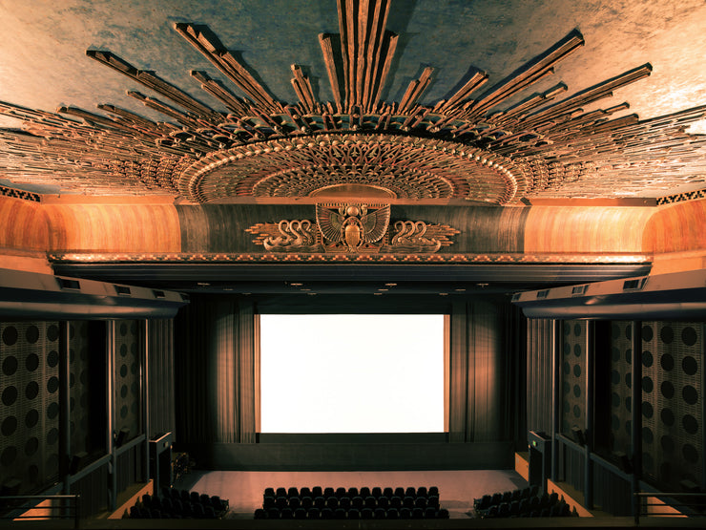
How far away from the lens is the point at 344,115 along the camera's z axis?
6.84 ft

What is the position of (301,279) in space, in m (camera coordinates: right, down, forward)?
(-0.91, 0.25, 6.25)

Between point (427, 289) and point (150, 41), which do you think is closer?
point (150, 41)

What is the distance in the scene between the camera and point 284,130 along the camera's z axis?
7.39 ft

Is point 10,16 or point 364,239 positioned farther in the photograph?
point 364,239

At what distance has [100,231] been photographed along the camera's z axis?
561 centimetres

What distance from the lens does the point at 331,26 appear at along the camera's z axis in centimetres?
148

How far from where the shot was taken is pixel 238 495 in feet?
30.9

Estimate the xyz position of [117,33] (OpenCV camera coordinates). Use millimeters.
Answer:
(-998, -980, 1518)

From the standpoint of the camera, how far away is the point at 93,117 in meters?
2.17

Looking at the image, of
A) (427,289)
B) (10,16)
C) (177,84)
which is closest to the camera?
(10,16)

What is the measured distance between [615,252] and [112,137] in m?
6.70

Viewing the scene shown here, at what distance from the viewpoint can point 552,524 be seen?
10.1 ft

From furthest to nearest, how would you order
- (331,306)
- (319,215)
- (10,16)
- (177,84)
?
(331,306) > (319,215) > (177,84) > (10,16)

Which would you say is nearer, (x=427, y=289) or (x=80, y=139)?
(x=80, y=139)

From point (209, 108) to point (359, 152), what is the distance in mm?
959

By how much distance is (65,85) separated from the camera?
1893 millimetres

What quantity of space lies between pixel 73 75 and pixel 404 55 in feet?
5.45

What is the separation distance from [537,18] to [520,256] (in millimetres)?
4685

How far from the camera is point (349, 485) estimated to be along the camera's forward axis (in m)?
9.97

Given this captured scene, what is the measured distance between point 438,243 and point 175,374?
31.6ft

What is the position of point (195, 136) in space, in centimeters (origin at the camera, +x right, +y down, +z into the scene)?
(-104, -85, 235)

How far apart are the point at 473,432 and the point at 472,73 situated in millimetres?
11534
